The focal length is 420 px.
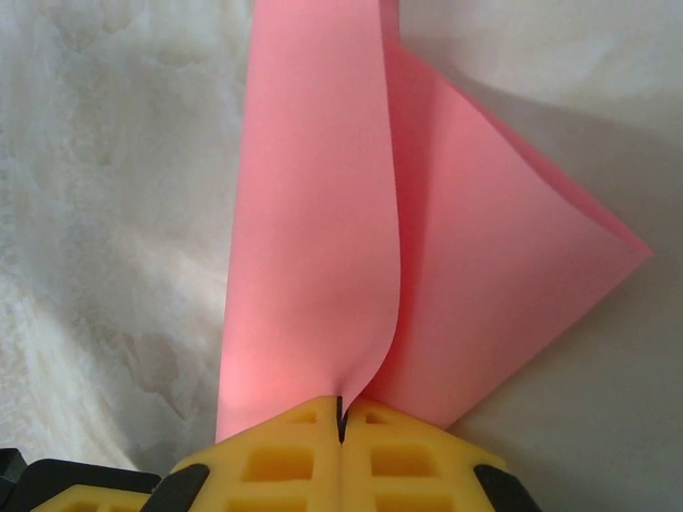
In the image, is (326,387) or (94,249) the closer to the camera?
(326,387)

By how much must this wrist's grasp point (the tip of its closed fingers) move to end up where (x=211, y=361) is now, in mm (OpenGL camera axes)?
(-40, 5, -35)

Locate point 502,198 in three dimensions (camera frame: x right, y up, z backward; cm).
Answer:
(2.5, 0.9, -6.4)

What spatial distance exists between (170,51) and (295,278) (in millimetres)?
81

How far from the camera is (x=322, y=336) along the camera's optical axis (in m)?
0.086

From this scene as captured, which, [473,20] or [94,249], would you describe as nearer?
[473,20]

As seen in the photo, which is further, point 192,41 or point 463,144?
point 192,41

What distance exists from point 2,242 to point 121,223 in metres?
0.165

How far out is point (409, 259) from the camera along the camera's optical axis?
0.246 feet

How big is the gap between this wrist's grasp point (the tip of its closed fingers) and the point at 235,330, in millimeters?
33

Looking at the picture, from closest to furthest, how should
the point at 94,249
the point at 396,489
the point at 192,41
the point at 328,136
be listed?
the point at 396,489, the point at 328,136, the point at 192,41, the point at 94,249

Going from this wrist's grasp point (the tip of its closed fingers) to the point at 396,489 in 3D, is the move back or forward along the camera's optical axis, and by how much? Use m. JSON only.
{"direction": "back", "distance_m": 0.035}

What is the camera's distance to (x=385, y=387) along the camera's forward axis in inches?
3.25

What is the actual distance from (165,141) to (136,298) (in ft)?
0.200

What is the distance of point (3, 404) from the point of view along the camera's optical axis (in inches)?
12.53

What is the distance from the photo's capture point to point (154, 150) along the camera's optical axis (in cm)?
13.2

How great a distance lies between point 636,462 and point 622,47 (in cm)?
5.9

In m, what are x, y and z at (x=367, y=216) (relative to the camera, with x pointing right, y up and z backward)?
(0.005, 0.008, -0.077)

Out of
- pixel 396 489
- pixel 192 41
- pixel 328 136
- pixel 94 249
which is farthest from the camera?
pixel 94 249

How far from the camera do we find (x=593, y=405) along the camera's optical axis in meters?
0.064

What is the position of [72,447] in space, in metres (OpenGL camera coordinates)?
(-0.148, -0.103, -0.228)

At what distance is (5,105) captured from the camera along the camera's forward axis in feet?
0.705

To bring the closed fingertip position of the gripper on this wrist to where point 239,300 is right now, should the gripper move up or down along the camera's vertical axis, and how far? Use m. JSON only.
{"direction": "up", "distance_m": 0.026}

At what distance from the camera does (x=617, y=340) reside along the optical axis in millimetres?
61

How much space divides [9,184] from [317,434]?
0.252 m

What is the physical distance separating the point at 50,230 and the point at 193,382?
0.406 feet

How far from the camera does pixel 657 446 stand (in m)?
0.060
